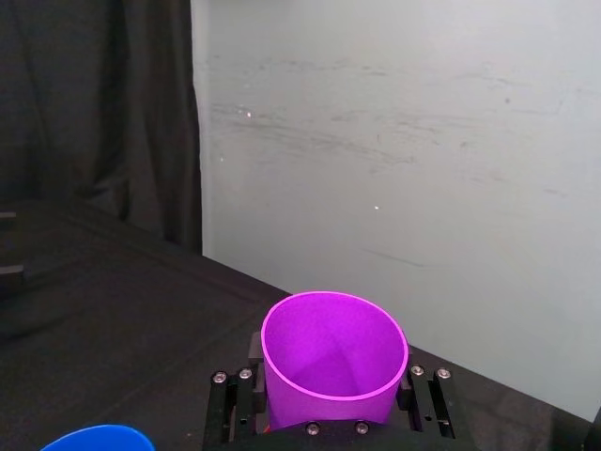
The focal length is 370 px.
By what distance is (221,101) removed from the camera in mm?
824

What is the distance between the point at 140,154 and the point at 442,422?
84.2 cm

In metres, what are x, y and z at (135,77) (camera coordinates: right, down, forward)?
(-0.353, -0.323, 0.769)

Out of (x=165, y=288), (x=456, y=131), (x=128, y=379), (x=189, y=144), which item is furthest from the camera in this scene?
(x=189, y=144)

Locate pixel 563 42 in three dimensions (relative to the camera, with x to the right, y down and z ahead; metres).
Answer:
(0.339, -0.246, 0.478)

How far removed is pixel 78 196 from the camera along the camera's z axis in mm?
781

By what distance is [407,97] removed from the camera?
604mm

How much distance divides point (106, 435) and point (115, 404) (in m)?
0.13

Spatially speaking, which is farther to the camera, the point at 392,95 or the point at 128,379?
the point at 392,95

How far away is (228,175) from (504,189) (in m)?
0.58

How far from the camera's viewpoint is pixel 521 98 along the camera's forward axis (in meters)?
0.52

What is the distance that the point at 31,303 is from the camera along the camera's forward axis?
1.357 ft

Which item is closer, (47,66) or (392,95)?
(392,95)

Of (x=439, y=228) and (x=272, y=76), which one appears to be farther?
(x=272, y=76)

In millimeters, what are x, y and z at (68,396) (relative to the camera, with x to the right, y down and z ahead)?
(-194, 136, 301)

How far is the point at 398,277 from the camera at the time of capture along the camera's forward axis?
2.291 feet

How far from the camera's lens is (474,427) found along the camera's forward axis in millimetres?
299

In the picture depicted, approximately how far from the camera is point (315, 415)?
0.14m

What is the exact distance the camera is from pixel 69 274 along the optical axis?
477mm

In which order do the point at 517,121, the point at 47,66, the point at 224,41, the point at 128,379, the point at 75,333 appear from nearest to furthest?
the point at 128,379 → the point at 75,333 → the point at 517,121 → the point at 47,66 → the point at 224,41

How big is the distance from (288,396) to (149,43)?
82.7cm

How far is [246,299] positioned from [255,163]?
432mm

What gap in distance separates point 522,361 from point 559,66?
1.491ft
